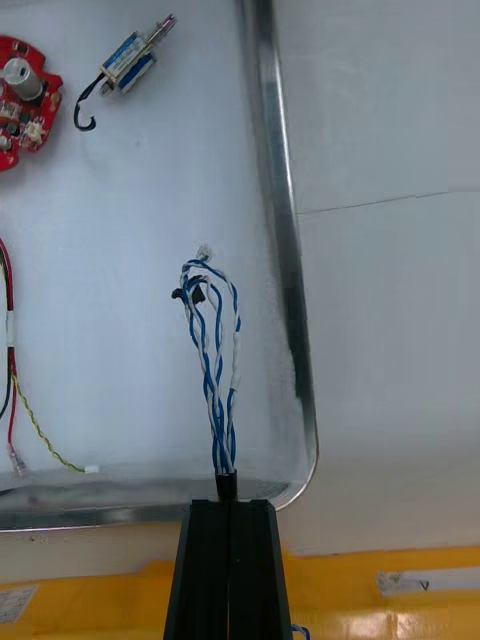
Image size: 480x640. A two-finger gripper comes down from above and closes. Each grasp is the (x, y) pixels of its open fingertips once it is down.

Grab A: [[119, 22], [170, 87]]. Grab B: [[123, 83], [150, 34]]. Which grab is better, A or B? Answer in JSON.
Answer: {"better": "A", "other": "too_narrow"}

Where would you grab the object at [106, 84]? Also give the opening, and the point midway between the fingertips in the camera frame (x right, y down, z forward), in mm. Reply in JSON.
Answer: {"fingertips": [[116, 39], [153, 89]], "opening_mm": 37, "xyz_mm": [-58, -153, 234]}

